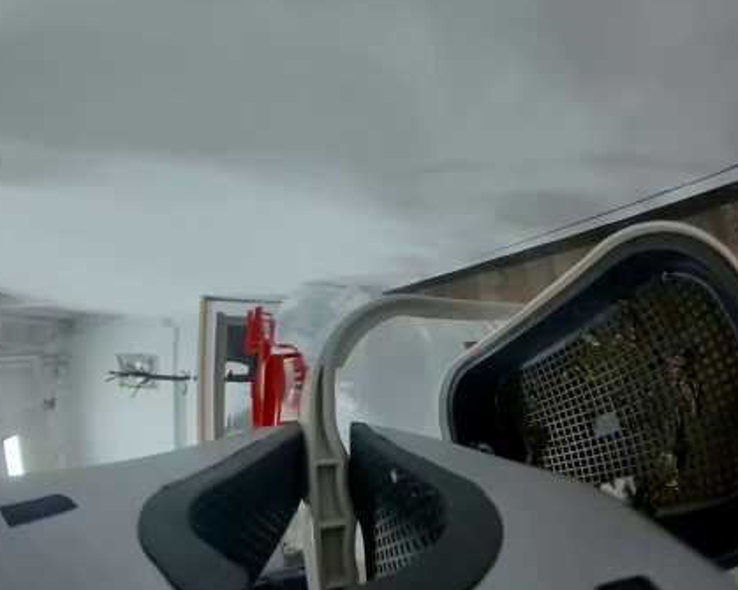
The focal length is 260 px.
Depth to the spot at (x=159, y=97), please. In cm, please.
13.3 centimetres
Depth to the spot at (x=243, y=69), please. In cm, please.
12.9 centimetres
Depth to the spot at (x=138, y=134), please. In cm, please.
16.4 centimetres
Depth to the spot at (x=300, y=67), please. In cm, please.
13.5 centimetres
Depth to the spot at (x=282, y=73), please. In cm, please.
13.7 centimetres
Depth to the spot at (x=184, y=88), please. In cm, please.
13.2 centimetres
